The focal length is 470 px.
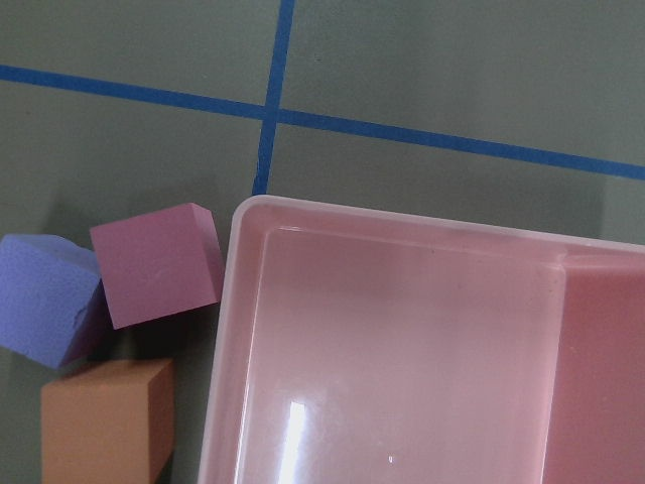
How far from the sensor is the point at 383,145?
337 millimetres

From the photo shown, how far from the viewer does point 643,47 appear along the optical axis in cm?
35.3

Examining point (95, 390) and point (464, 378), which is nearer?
point (95, 390)

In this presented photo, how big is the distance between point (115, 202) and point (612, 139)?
36.7cm

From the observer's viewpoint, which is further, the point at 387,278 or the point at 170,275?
the point at 387,278

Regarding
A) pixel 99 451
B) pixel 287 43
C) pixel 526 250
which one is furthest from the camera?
pixel 287 43

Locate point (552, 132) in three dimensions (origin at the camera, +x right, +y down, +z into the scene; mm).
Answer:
(172, -81, 347)

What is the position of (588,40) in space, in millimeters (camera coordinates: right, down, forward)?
(201, -151, 350)

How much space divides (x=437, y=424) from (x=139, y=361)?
0.215 meters

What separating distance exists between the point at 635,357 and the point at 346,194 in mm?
209

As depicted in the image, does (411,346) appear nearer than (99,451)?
No

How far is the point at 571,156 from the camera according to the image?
1.142 feet

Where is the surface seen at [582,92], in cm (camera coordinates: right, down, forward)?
(19.5, -11.2, 34.9)

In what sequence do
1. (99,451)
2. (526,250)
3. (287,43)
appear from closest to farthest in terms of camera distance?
(99,451), (526,250), (287,43)

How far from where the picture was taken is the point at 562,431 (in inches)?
12.90

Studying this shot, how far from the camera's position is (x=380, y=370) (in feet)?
1.093

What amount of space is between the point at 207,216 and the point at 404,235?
5.07 inches

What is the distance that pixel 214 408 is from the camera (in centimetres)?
22.7

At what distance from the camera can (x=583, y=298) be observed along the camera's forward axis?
1.069 feet

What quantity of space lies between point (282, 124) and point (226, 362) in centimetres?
17.3

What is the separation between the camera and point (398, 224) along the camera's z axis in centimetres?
24.7

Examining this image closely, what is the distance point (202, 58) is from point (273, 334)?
0.658 ft

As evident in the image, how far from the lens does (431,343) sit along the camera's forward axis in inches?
13.23
